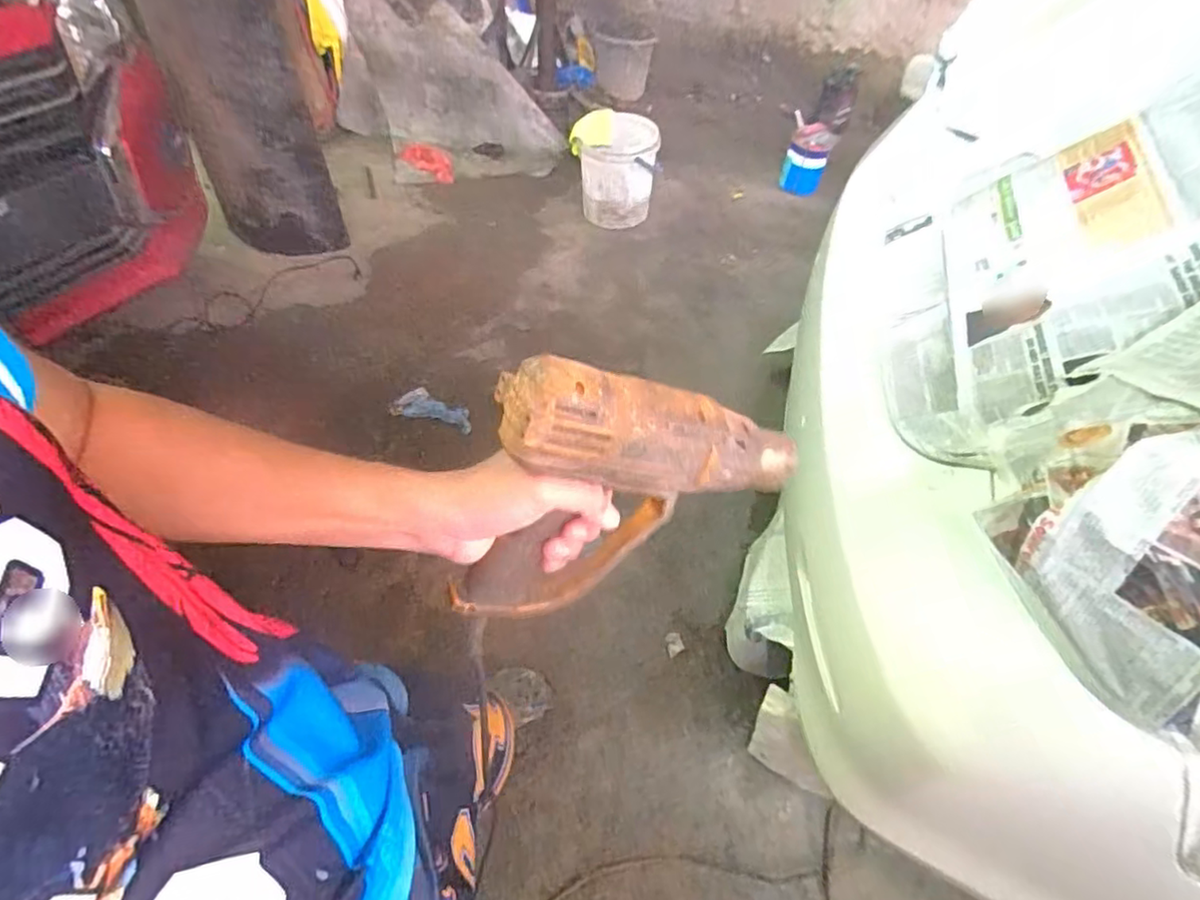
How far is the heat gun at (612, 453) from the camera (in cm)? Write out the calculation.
Edges: (452, 605), (794, 447)
Real span ≈ 27.5 cm
Span in pixels = sqrt((794 - 452)^2 + (605 - 447)^2) = 377 px
Focal length ≈ 610 px
Depth = focal length * real span / span in pixels = 610 * 27.5 / 377 = 44.5 cm
